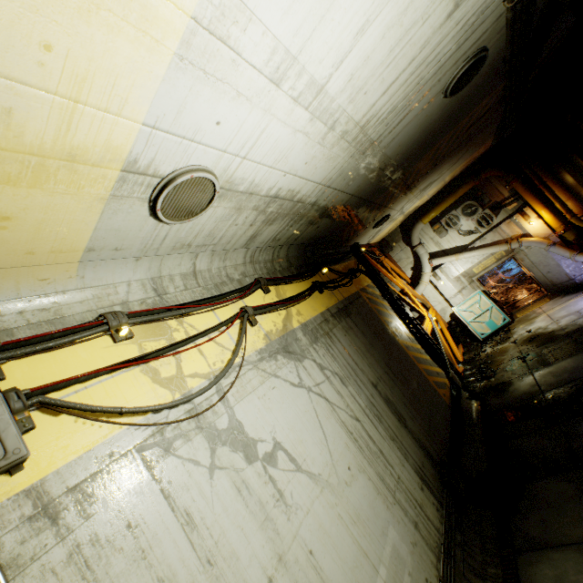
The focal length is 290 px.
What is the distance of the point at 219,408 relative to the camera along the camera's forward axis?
372 centimetres

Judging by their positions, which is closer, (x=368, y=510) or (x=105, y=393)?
(x=105, y=393)

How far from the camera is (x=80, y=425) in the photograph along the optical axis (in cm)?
268

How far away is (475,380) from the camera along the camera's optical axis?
436 inches

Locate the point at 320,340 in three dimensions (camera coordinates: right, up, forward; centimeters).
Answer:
(62, -105, 627)

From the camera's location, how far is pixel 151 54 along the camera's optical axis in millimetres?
1976

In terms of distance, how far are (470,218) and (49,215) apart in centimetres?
1595

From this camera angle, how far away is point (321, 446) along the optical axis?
4465 millimetres

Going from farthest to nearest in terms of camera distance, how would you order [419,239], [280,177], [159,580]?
[419,239], [280,177], [159,580]

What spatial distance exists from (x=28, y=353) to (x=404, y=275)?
16.0 metres

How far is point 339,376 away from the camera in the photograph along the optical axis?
19.4ft

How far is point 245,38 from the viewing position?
228cm

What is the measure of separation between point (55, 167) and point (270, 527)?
4033 mm

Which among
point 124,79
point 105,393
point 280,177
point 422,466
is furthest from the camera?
point 422,466

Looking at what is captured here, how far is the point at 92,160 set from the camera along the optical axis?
234 centimetres

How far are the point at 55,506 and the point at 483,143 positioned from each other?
15341 millimetres

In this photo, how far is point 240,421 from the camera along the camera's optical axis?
381 centimetres

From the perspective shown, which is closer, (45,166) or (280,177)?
(45,166)

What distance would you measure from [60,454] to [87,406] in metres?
0.39

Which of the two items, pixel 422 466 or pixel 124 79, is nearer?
pixel 124 79

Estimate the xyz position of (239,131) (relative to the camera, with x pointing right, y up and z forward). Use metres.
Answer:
(-0.55, 1.67, 3.05)

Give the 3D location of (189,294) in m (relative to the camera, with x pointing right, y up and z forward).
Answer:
(-1.59, -0.05, 4.55)

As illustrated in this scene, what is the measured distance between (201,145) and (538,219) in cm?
1565
